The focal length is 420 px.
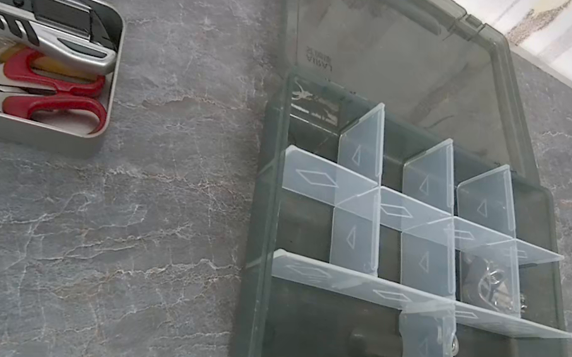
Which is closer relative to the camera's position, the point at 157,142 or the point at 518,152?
the point at 157,142

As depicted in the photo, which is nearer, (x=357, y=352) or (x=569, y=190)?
(x=357, y=352)

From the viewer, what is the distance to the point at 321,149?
13.97 inches

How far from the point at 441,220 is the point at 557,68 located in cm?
46.0

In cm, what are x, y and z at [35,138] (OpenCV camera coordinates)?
(-14.2, -2.1, 23.6)

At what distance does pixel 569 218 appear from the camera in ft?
1.70

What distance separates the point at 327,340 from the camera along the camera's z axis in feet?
1.00

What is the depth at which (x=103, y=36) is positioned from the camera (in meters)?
0.26

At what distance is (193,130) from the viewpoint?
303 mm

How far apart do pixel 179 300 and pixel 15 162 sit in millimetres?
122

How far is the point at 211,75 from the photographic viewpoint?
1.068 feet

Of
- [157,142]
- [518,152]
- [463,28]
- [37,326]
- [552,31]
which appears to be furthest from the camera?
[552,31]

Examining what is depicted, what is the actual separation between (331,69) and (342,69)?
0.03m

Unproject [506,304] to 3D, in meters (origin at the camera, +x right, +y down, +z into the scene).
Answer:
(0.177, 0.096, 0.342)

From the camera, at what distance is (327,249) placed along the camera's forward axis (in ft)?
1.07

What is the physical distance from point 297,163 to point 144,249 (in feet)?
0.37

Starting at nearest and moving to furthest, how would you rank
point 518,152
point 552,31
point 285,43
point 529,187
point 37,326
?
point 37,326, point 285,43, point 529,187, point 518,152, point 552,31

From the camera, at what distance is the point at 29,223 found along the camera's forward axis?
0.23m

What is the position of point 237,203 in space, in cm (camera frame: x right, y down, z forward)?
(-3.5, 1.8, 30.3)

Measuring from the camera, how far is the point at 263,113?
338 millimetres

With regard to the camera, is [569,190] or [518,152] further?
[569,190]

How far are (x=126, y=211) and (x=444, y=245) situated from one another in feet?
0.76

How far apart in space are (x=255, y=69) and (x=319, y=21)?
8.6 cm
